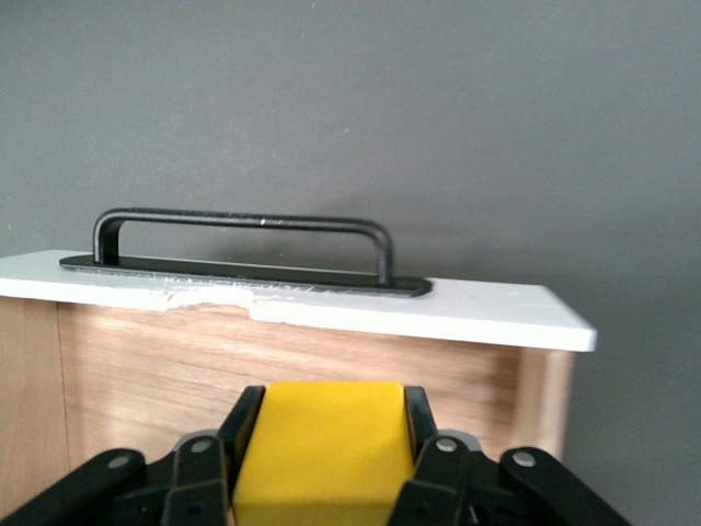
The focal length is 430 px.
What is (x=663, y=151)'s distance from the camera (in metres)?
0.305

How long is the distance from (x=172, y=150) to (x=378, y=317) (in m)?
0.283

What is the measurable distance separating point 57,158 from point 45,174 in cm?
2.1

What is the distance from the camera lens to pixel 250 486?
0.108m

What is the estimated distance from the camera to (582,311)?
0.338 meters

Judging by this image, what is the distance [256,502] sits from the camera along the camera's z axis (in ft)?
0.345

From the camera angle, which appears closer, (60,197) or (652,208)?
(652,208)

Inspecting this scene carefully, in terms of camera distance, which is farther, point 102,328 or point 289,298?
point 102,328

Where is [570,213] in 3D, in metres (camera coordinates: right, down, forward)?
(0.166, -0.040, 0.324)

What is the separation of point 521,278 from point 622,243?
0.078 m

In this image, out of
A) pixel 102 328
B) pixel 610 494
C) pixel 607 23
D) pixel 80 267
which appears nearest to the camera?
pixel 80 267

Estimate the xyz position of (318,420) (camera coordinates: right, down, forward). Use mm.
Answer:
(-11, 48, 131)

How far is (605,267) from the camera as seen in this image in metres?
0.328

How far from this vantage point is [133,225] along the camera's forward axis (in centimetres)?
38.5

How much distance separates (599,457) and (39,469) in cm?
42.3

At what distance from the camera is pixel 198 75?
347 millimetres

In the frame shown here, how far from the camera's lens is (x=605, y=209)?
1.047 ft

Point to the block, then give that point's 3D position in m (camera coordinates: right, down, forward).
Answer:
(319,444), at (-0.010, 0.052, 0.122)
